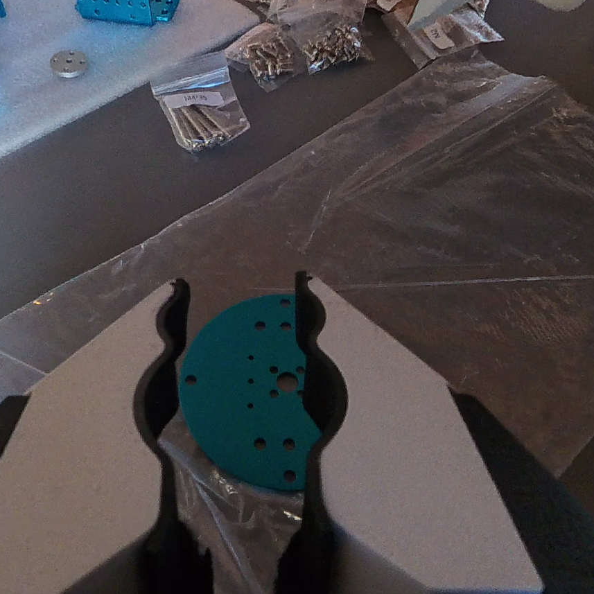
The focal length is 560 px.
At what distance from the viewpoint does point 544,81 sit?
1.051 ft

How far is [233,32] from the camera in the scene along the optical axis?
0.328 metres

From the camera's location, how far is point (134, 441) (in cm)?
8.1

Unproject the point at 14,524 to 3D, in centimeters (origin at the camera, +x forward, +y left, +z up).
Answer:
(6.7, 3.7, -3.0)

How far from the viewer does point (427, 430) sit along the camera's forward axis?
88 mm

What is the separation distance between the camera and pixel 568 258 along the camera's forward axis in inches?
9.86

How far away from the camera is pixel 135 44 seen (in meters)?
0.316

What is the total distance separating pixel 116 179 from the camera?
10.26 inches

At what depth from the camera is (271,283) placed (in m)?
0.232

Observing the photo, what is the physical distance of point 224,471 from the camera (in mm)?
185
